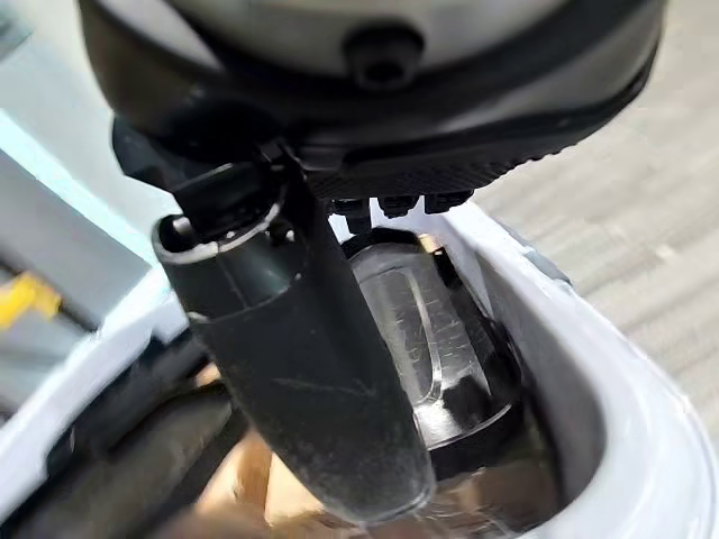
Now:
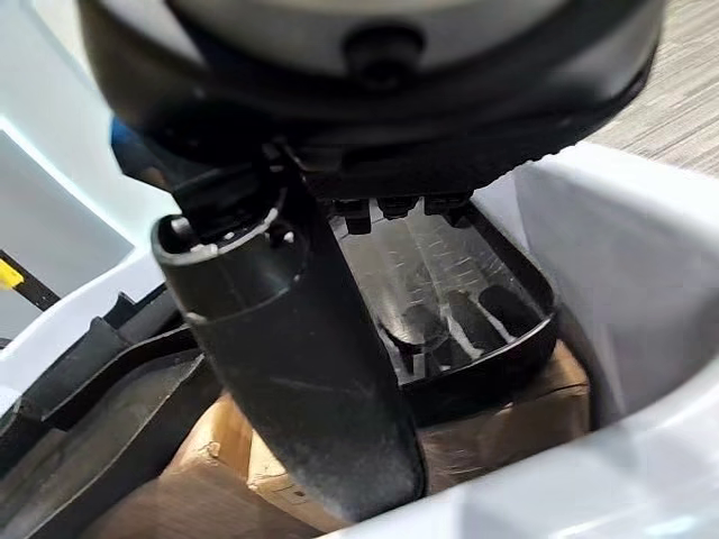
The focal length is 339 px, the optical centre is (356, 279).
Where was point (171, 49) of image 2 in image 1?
on the gripper
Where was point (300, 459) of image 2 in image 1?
on the gripper
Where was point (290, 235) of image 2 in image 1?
on the gripper
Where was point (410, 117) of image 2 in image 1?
on the gripper
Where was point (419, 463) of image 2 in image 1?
on the gripper
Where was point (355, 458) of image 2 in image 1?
on the gripper
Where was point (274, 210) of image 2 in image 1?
on the gripper
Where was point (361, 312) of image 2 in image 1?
on the gripper
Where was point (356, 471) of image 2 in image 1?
on the gripper
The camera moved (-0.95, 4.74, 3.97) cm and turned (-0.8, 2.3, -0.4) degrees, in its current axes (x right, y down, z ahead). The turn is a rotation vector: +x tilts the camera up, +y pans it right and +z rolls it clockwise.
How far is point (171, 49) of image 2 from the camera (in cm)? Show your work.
Match in image 1: it moves with the camera, so can't triangulate
Estimated depth ≈ 4.3 cm
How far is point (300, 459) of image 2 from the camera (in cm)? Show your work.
Match in image 1: it moves with the camera, so can't triangulate
Estimated depth ≈ 7.1 cm
